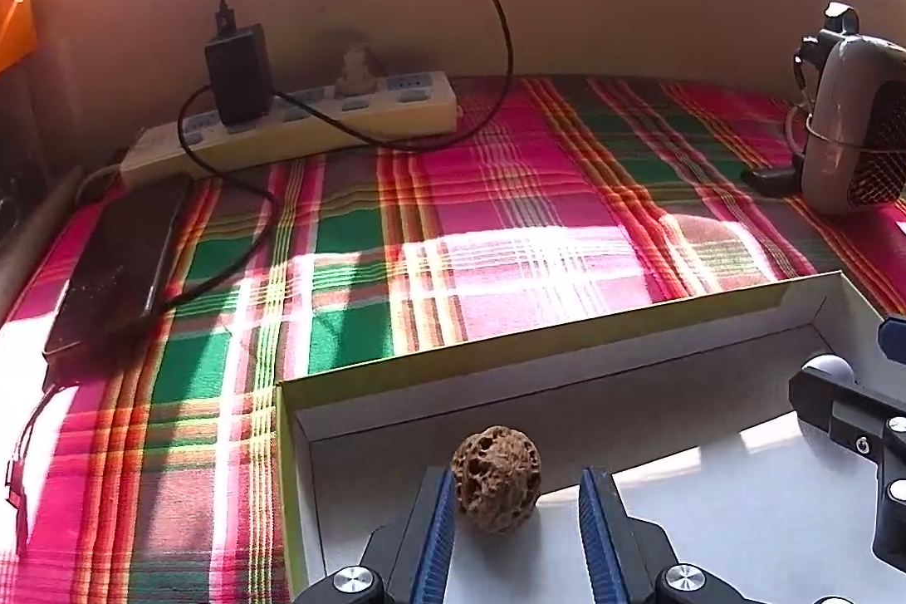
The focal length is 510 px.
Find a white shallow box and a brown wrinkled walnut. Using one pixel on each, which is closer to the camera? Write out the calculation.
White shallow box: at (433, 369), depth ≈ 16.6 cm
Brown wrinkled walnut: at (497, 483), depth ≈ 14.2 cm
Comparison: 14.2 < 16.6
Answer: brown wrinkled walnut
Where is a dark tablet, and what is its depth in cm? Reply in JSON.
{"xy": [117, 261], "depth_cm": 22.1}
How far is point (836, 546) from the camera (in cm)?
15.3
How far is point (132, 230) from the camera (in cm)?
24.1
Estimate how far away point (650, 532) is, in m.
0.092
